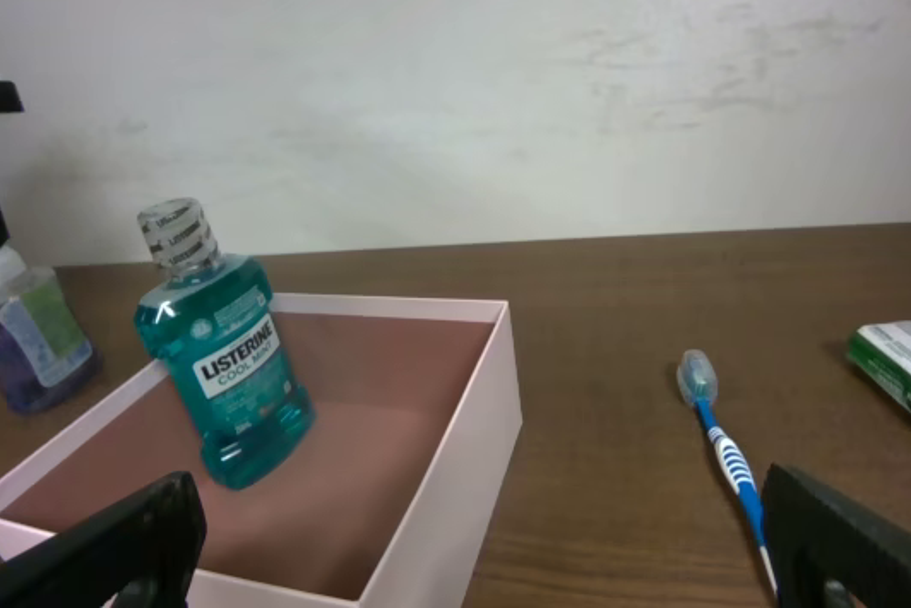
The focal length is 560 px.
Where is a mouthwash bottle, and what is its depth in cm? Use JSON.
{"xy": [204, 324], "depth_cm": 29.8}
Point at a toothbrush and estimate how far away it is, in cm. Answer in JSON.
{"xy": [696, 369], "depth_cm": 35.8}
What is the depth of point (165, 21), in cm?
58.7
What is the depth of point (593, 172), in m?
0.58
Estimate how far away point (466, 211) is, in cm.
63.2
